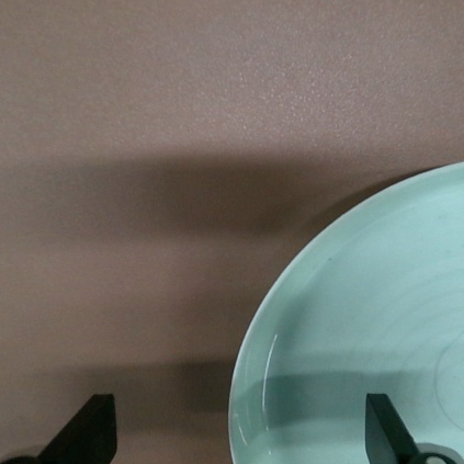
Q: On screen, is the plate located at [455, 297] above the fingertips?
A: Yes.
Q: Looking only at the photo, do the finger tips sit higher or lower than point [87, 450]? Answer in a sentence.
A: In the photo, the finger tips appear higher than point [87, 450].
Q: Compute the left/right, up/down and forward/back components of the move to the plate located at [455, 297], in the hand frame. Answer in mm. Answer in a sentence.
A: To touch the plate located at [455, 297], the robot must shift its gripper 77 millimeters right, 44 millimeters up and 9 millimeters back.
